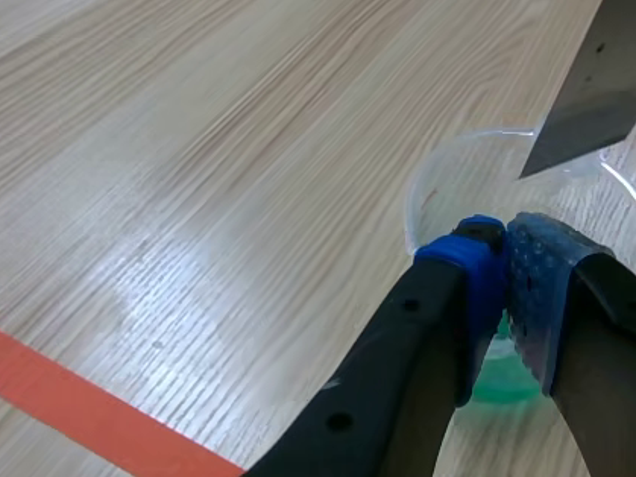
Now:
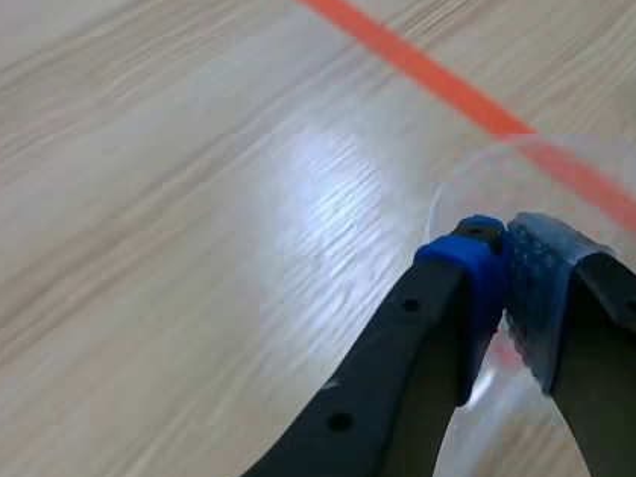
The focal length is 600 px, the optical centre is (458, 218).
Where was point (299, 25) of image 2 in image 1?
out of view
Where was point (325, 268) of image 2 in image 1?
out of view
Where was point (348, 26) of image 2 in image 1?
out of view
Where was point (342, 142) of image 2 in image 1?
out of view
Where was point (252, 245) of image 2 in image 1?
out of view
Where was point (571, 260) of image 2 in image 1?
on the gripper
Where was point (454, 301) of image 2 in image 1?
on the gripper
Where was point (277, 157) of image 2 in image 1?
out of view
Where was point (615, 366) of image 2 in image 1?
on the gripper
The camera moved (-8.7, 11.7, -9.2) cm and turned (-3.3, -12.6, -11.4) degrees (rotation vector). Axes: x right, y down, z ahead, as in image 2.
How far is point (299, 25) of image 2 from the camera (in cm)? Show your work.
Match in image 1: out of view, so can't triangulate
Depth by eye ≈ 37.1 cm
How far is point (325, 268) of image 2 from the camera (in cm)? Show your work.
Match in image 1: out of view, so can't triangulate
Depth by eye ≈ 28.5 cm
